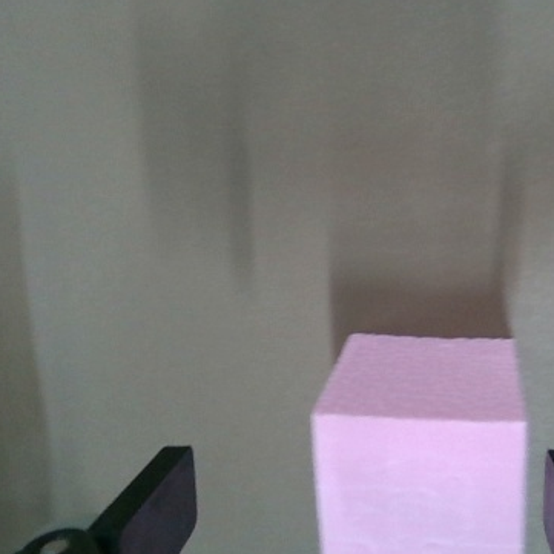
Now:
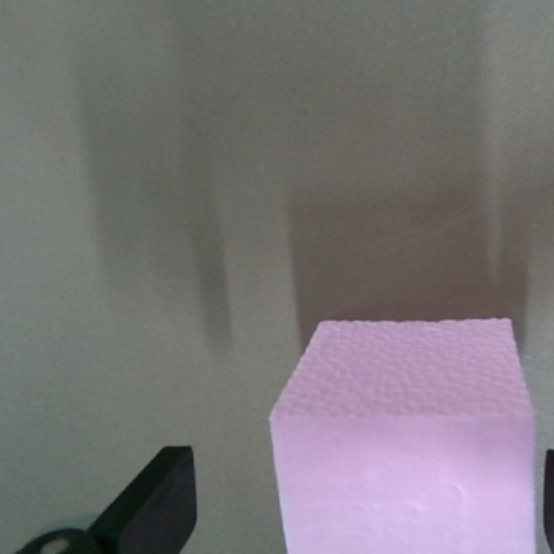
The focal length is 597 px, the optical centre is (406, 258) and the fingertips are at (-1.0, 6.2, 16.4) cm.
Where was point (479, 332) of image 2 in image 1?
[486, 350]
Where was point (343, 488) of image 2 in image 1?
[369, 475]
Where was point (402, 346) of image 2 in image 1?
[420, 359]
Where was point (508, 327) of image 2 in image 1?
[511, 347]
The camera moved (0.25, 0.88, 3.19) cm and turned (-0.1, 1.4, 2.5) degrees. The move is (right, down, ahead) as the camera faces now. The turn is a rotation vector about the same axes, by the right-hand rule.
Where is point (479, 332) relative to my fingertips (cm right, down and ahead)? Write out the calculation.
Match in image 1: (486, 350)
Lens distortion: small, but the parallax is too slight for a reliable depth
Depth by eye ≈ 17.6 cm
Right of the camera = (x - centre x) × depth / focal length = (479 - 406) × 17.6 / 597 = 2.2 cm
Down from the camera = (y - centre y) × depth / focal length = (332 - 258) × 17.6 / 597 = 2.2 cm
From the fingertips = (right, down, depth) - fingertips = (2.2, 2.2, 17.6) - (-1.0, 6.2, 16.4) = (3.2, -4.0, 1.2) cm
Would the fingertips close on that exact spot? no
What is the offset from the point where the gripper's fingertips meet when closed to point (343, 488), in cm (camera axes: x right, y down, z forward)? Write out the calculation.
Match in image 1: (369, 475)
Lens distortion: small
Corrected for the turn = (369, 475) rotated by (0.1, -1.4, -2.5) degrees = (364, 476)
Disparity in x = 364 - 343 = 21 px
Pixels from centre = 364 - 406 = -42 px
Depth = (focal length × move right - pixels from centre × move ahead) / disparity = (597 × 0.25 - (-42) × 3.19) / 21 = (149.25 - (-133.98)) / 21 = 283.23 / 21 = 13.5 cm
Right of the camera = (x - centre x) × depth / focal length = (343 - 406) × 13.5 / 597 = -1.4 cm
Down from the camera = (y - centre y) × depth / focal length = (488 - 258) × 13.5 / 597 = 5.2 cm
From the fingertips = (right, down, depth) - fingertips = (-1.4, 5.2, 13.5) - (-1.0, 6.2, 16.4) = (-0.4, -1.0, -2.9) cm
Would the fingertips close on that exact spot? maybe
